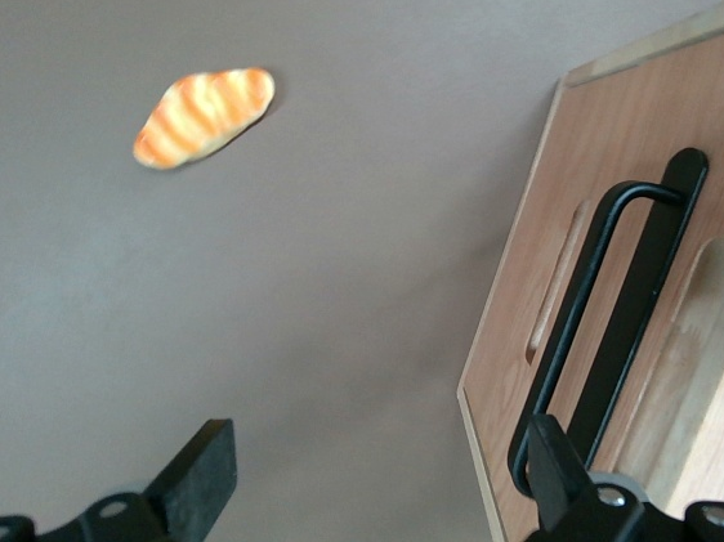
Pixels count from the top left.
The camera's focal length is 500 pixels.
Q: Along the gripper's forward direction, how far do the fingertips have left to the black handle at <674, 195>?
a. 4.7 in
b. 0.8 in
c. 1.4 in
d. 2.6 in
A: d
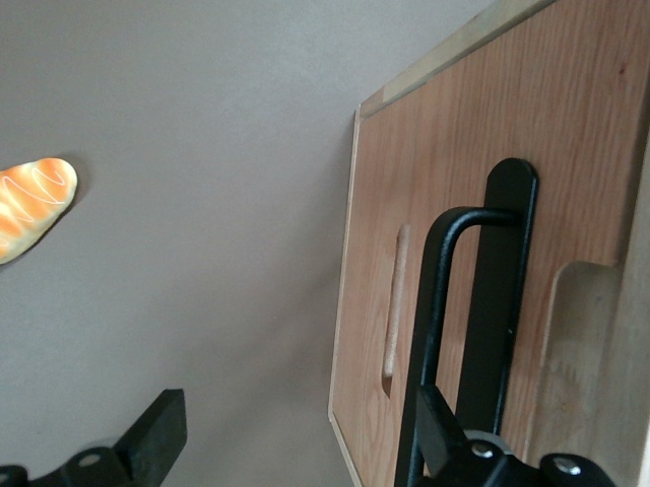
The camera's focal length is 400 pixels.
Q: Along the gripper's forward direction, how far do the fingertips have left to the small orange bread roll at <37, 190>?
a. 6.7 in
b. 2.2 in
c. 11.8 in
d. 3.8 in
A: a
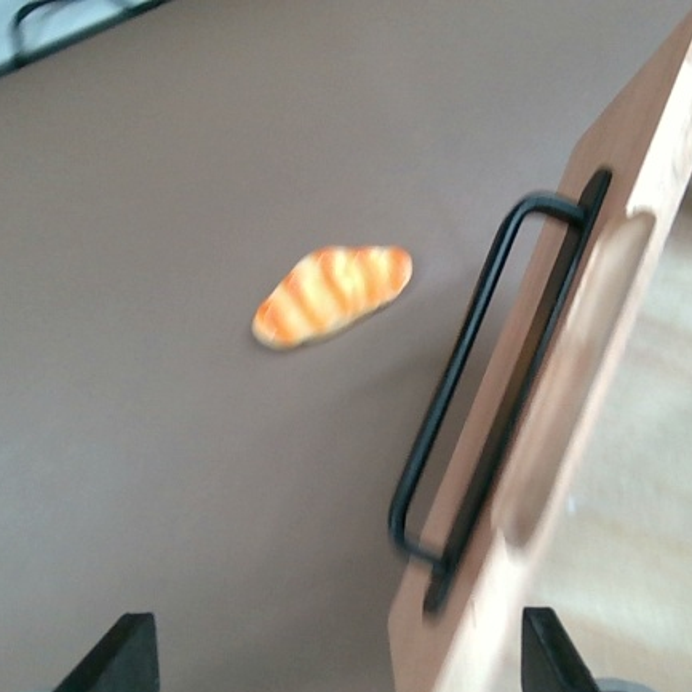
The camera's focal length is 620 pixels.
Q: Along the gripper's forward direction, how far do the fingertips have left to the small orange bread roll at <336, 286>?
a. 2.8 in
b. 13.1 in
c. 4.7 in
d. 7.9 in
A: b
